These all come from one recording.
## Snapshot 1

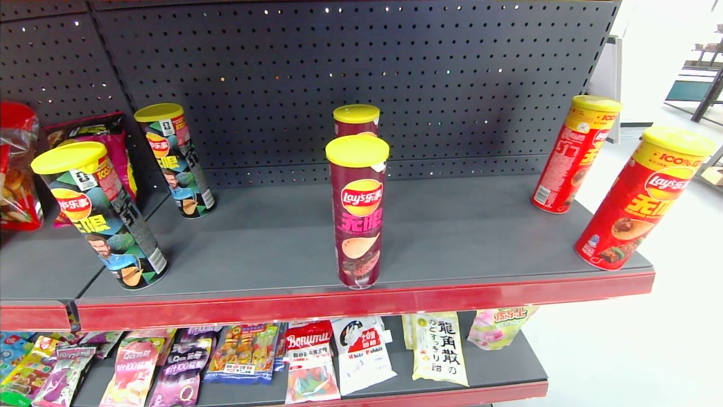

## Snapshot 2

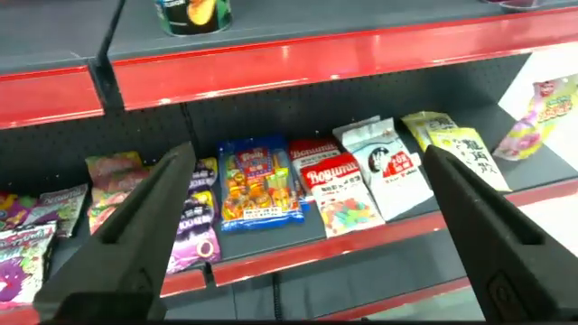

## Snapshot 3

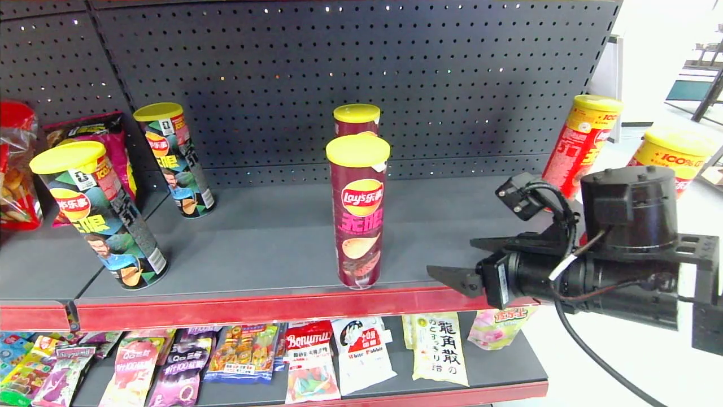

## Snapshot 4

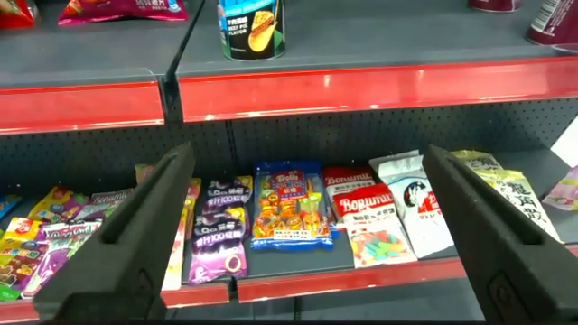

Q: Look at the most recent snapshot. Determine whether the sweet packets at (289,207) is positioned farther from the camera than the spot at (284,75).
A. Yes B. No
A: A.
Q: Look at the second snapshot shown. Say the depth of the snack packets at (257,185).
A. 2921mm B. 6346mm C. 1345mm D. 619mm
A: D.
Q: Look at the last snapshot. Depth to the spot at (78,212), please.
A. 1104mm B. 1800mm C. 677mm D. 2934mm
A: C.
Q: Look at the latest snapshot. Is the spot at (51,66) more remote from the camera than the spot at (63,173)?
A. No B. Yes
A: A.
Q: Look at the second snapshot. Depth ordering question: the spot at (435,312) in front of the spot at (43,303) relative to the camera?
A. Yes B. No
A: B.
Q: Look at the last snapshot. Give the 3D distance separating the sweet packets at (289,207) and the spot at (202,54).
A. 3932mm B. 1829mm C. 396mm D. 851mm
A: C.
